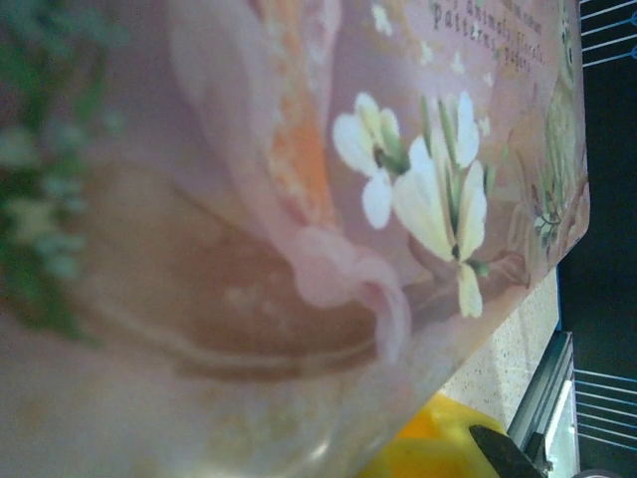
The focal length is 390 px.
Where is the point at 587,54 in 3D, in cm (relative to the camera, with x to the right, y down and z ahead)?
(33.6, -23.0, 47.9)

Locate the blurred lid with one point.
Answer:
(300, 199)

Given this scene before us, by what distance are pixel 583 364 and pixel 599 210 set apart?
0.231 meters

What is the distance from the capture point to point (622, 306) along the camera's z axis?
519 mm

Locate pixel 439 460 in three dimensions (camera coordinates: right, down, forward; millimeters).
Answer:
(18, 33, 57)

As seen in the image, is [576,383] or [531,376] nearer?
[531,376]

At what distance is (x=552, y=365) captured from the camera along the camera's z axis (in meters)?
0.491

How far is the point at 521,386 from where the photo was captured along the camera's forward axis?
37.5 cm

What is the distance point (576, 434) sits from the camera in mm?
587

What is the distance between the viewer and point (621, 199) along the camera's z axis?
49.2 cm

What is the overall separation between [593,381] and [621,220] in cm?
24.1

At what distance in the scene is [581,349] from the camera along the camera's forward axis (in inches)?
22.14

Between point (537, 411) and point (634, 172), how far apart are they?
317 millimetres

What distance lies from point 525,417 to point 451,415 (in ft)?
1.319

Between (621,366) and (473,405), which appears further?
(621,366)

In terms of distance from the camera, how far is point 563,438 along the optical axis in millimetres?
518

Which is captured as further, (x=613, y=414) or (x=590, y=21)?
(x=613, y=414)

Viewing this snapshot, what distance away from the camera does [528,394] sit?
0.403 meters
